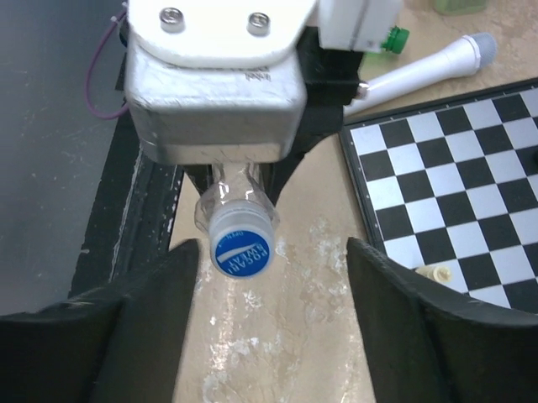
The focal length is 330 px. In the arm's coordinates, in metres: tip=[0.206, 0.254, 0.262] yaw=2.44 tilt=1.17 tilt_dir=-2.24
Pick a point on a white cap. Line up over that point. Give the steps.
White cap: pixel (241, 232)
Where the gripper would land: (272, 246)
Gap right in the image ~ -0.012 m
Gap up in the image ~ 0.005 m
Image right, in the arm's axes = (cos(yaw), sin(yaw)) = (cos(2.44), sin(2.44)) = (-0.764, 0.645)
Image up, in the arm's axes = (-sin(yaw), cos(yaw)) = (-0.645, -0.764)
Move = gap right * image right + gap up * image up = -0.012 * (-0.764, 0.645) + 0.005 * (-0.645, -0.764) = (0.006, -0.012) m
Target = tip + move = (0.206, 0.254) + (0.006, -0.012) = (0.212, 0.242) m
Distance to move = sqrt(0.006**2 + (-0.012)**2) = 0.013 m
Lined up before the move (within 0.02 m)? 0.013 < 0.02, so yes
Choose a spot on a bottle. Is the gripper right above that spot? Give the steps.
Bottle: pixel (236, 213)
Where the gripper would land: (272, 246)
Gap right in the image ~ -0.016 m
Gap up in the image ~ 0.015 m
Image right, in the arm's axes = (cos(yaw), sin(yaw)) = (cos(2.44), sin(2.44)) = (-0.764, 0.645)
Image up, in the arm's axes = (-sin(yaw), cos(yaw)) = (-0.645, -0.764)
Move = gap right * image right + gap up * image up = -0.016 * (-0.764, 0.645) + 0.015 * (-0.645, -0.764) = (0.003, -0.022) m
Target = tip + move = (0.206, 0.254) + (0.003, -0.022) = (0.209, 0.232) m
Distance to move = sqrt(0.003**2 + (-0.022)**2) = 0.022 m
Lined up (within 0.02 m)? 0.022 >= 0.02, so no
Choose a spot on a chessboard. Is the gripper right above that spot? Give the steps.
Chessboard: pixel (443, 170)
Where the gripper would land: (272, 246)
Gap right in the image ~ 0.180 m
Gap up in the image ~ 0.127 m
Image right, in the arm's axes = (cos(yaw), sin(yaw)) = (cos(2.44), sin(2.44)) = (-0.764, 0.645)
Image up, in the arm's axes = (-sin(yaw), cos(yaw)) = (-0.645, -0.764)
Move = gap right * image right + gap up * image up = 0.180 * (-0.764, 0.645) + 0.127 * (-0.645, -0.764) = (-0.219, 0.019) m
Target = tip + move = (0.206, 0.254) + (-0.219, 0.019) = (-0.013, 0.273) m
Distance to move = sqrt((-0.219)**2 + 0.019**2) = 0.220 m
Lined up (within 0.02 m)? 0.220 >= 0.02, so no
